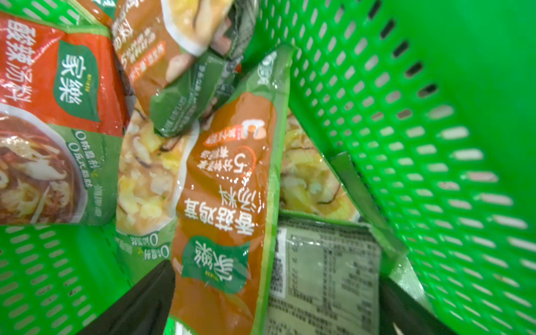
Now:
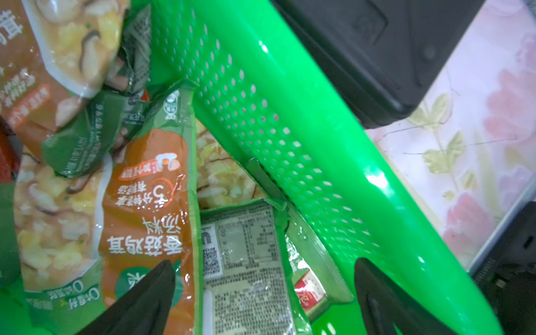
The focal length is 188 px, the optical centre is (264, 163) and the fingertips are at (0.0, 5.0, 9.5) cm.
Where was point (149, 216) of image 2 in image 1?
[226, 186]
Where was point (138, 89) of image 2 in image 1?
[237, 55]
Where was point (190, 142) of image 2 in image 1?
[280, 110]
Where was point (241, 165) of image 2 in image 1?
[325, 159]
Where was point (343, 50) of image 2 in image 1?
out of view
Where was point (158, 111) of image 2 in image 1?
[250, 76]
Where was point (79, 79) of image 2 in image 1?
[191, 36]
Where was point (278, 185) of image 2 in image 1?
[371, 191]
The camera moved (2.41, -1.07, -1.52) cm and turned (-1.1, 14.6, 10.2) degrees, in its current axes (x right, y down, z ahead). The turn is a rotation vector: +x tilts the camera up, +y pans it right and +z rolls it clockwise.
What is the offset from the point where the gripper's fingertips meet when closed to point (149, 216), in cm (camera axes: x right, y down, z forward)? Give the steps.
In image 1: (226, 186)
Lens distortion: small
Corrected for the turn = (226, 186) rotated by (1.1, -14.6, -10.2) degrees = (178, 196)
Shift in x = 178 - 149 = 29 px
Pixels from centre = 178 - 264 = -86 px
Depth = (focal length * move right - pixels from centre * move ahead) / shift = (188 * 2.41 - (-86) * (-1.52)) / 29 = (453.08 - 130.72) / 29 = 322.36 / 29 = 11.1 cm
Right of the camera = (x - centre x) * depth / focal length = (149 - 264) * 11.1 / 188 = -6.8 cm
Down from the camera = (y - centre y) * depth / focal length = (216 - 163) * 11.1 / 188 = 3.1 cm
Offset = (right, down, depth) - fingertips = (-6.8, 3.1, 11.1) - (0.0, 5.0, 9.5) = (-6.8, -1.9, 1.6) cm
Is that point where the fingertips would close? no
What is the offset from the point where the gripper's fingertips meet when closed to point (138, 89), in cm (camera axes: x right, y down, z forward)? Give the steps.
In image 1: (237, 55)
Lens distortion: small
Corrected for the turn = (237, 55) rotated by (1.1, -14.6, -10.2) degrees = (163, 52)
Shift in y = 52 - 89 = -37 px
Pixels from centre = 52 - 163 = -111 px
Depth = (focal length * move down - pixels from centre * move ahead) / shift = (188 * (-1.07) - (-111) * (-1.52)) / (-37) = (-201.16 - 168.72) / (-37) = -369.88 / (-37) = 10.0 cm
Right of the camera ≈ -6.7 cm
Down from the camera ≈ -3.7 cm
Offset = (right, down, depth) - fingertips = (-6.7, -3.7, 10.0) - (0.0, 5.0, 9.5) = (-6.7, -8.7, 0.5) cm
Is that point where the fingertips would close? no
